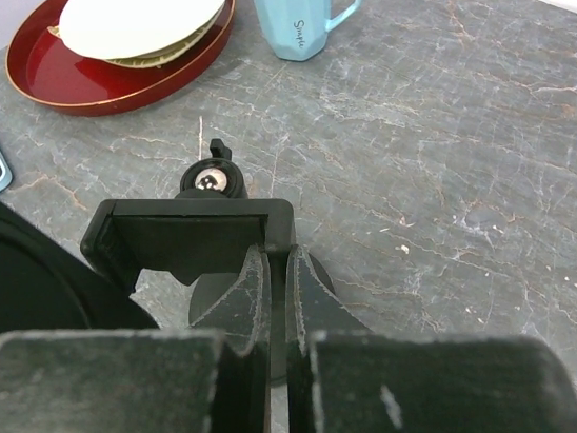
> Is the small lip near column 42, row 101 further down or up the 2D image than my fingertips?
up
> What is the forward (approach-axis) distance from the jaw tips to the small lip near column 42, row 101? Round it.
0.30 metres
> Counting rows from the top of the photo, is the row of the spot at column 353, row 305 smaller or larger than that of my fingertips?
larger
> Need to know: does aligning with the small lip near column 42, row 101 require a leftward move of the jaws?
yes
